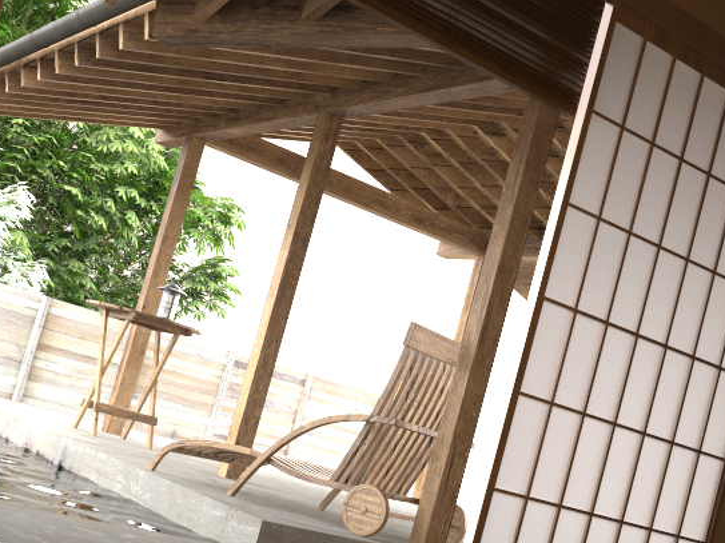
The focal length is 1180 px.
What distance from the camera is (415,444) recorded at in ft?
16.2

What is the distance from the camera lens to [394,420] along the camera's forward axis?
14.7 feet

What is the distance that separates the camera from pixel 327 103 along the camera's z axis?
6236 mm

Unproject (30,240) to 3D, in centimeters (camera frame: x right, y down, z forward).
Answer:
(-490, -42, 1830)

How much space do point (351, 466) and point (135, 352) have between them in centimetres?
321

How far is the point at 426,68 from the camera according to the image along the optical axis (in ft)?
18.0

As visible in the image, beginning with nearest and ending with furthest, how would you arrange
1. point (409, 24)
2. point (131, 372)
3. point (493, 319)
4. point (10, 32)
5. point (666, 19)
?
point (409, 24) → point (666, 19) → point (493, 319) → point (131, 372) → point (10, 32)

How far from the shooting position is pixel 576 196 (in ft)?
27.3

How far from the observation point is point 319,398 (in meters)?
9.98

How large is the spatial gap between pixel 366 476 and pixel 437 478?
0.40 metres

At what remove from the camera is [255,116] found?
6.96 meters

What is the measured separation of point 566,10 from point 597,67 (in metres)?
0.19

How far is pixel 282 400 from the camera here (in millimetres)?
9795

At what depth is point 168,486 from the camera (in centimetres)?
476

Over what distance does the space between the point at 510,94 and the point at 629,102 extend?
255cm

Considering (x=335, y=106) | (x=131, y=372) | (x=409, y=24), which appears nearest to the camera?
(x=409, y=24)

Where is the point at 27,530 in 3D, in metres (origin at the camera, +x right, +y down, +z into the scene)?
(-0.88, 0.69, 3.19)

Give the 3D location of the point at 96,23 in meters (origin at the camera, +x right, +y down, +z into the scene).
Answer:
(-1.09, -1.02, 5.16)

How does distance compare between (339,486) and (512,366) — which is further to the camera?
(339,486)

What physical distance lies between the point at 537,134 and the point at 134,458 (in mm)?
2465

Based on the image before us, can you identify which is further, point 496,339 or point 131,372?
point 131,372

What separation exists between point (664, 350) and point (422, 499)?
1284 mm

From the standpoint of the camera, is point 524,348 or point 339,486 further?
point 339,486
